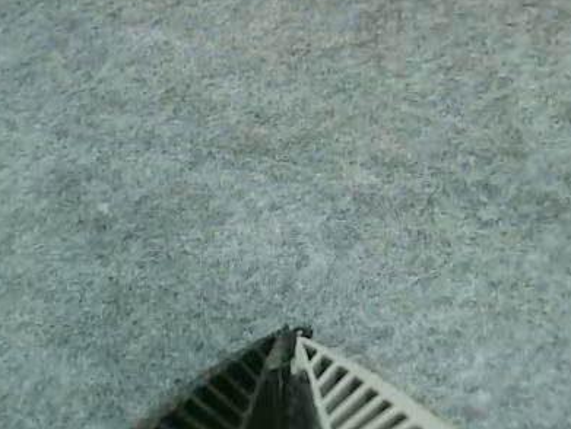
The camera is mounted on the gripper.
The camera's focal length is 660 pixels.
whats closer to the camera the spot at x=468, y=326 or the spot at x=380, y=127 The spot at x=468, y=326 is closer to the camera.
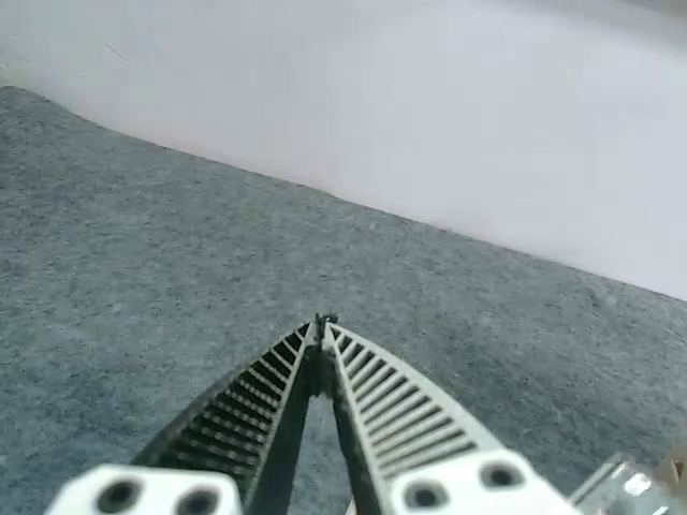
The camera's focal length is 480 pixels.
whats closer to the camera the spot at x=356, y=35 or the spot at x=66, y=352 The spot at x=66, y=352 is closer to the camera.
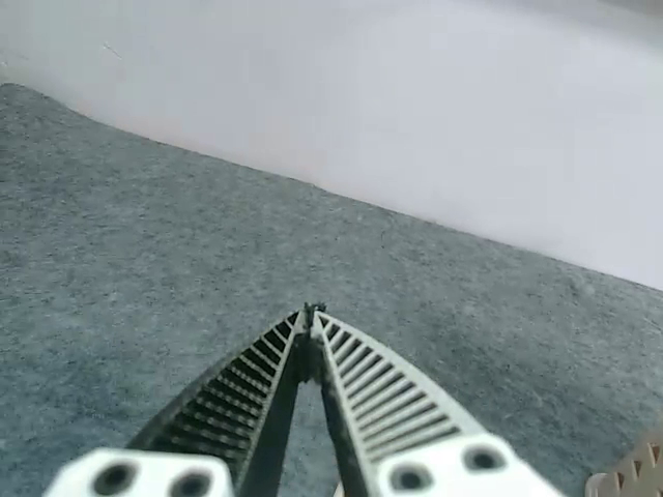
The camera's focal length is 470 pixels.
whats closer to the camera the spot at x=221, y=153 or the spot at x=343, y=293 The spot at x=343, y=293 is closer to the camera.
